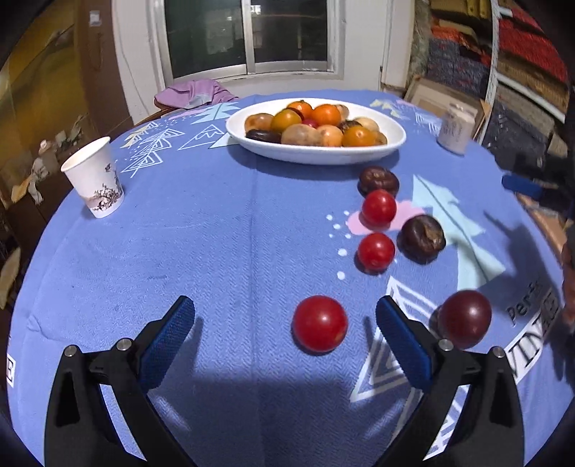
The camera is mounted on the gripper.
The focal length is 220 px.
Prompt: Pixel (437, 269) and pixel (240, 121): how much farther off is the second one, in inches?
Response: 6.1 in

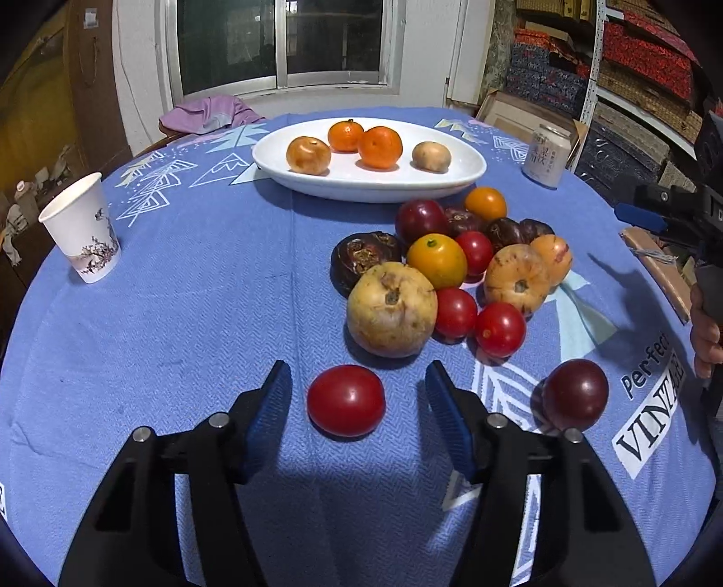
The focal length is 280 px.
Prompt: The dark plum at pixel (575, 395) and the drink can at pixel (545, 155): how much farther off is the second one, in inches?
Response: 7.8 in

